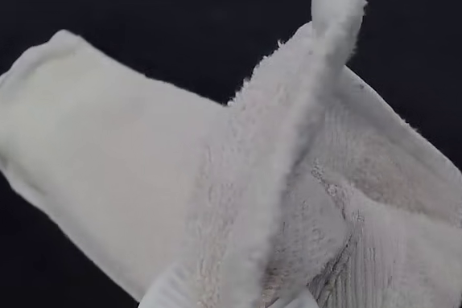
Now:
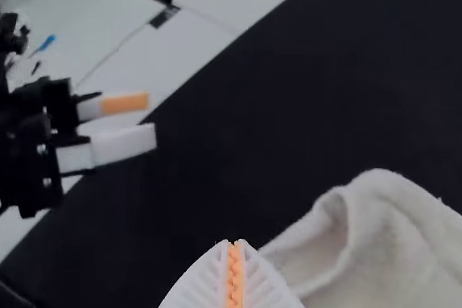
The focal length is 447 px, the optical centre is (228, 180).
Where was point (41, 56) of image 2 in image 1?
out of view
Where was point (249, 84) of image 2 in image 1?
[1, 9]
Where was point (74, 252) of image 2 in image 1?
out of view
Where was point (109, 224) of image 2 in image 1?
out of view
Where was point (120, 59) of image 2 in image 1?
out of view
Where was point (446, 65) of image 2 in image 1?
out of view
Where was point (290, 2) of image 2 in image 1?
out of view
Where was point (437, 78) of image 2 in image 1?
out of view
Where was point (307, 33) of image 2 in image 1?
out of view
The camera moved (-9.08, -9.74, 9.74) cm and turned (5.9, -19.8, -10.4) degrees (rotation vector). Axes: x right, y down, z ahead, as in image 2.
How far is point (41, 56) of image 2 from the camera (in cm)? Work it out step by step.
Match in image 1: out of view, so can't triangulate
Depth: about 82.8 cm
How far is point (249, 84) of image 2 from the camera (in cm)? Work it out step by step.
Match in image 1: (1, 9)
Lens distortion: too large to triangulate
Depth: about 40.3 cm
